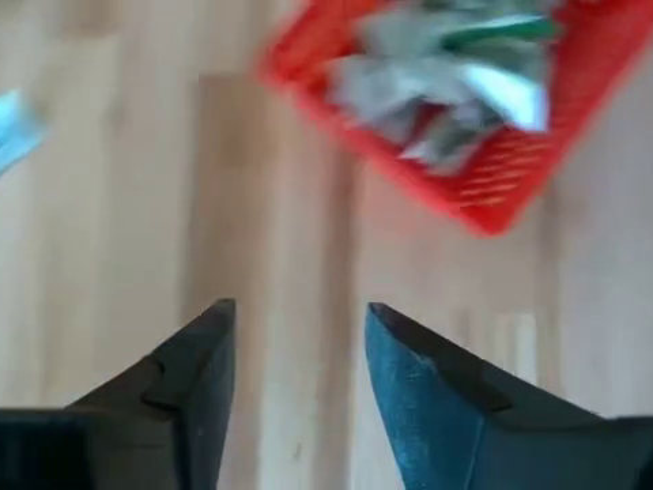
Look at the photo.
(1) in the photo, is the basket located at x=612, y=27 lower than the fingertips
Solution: No.
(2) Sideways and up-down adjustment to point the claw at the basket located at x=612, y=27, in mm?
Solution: Right: 141 mm, up: 81 mm.
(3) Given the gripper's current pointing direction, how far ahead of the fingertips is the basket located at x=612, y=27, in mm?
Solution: 117 mm.
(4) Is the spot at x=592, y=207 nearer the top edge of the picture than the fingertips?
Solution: Yes.
